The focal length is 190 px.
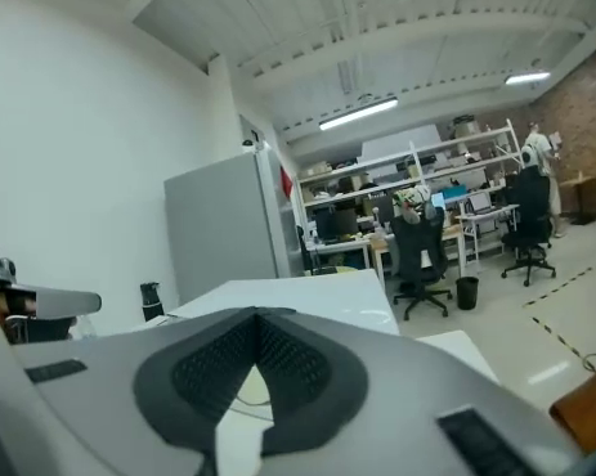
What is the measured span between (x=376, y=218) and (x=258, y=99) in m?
2.15

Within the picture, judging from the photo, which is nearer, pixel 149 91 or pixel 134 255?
pixel 134 255

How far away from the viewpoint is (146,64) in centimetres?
73.6

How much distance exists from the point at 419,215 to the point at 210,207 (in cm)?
168.5

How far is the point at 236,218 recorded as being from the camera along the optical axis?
75.5 cm

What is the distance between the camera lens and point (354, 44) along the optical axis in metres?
1.49

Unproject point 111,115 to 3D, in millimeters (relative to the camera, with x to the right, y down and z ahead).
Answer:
(-904, -599, 573)

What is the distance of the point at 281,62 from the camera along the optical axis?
169.6 centimetres

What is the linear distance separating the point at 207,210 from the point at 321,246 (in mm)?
2361

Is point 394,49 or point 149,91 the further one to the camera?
point 394,49

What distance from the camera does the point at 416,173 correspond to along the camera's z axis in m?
2.86

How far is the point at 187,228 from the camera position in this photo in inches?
31.23

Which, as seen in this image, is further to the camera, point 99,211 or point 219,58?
point 219,58

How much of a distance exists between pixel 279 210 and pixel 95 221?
771 mm

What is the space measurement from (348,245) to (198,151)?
86.68 inches

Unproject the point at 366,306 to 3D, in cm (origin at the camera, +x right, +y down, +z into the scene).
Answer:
(11.3, 11.2, 31.9)

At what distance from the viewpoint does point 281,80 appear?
1.81m

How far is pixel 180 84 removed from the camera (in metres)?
1.05

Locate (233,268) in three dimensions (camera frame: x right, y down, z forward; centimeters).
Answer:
(-26.1, 13.0, 77.8)

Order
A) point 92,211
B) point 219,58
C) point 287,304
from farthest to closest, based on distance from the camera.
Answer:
point 219,58 > point 92,211 > point 287,304

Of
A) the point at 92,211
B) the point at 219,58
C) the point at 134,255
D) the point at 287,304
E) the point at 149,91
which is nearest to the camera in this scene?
the point at 287,304

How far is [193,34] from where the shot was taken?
98.8cm

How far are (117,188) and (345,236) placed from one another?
9.301 ft
